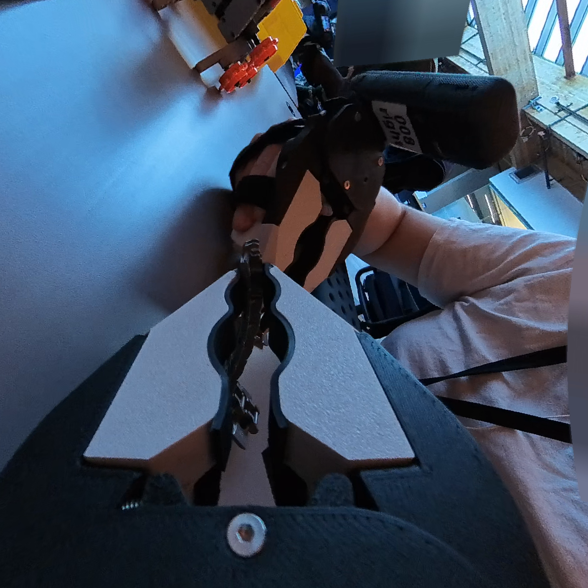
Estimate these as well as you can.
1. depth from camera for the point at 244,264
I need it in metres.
0.130 m or so.
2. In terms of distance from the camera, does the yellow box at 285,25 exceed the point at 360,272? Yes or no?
No.
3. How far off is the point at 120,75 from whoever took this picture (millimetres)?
Depth: 220 mm.
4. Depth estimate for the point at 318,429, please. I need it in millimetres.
Somewhere near 70 mm.
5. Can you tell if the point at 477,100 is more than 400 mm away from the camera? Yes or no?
No.
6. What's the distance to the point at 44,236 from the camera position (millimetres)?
Somewhere near 123 mm.
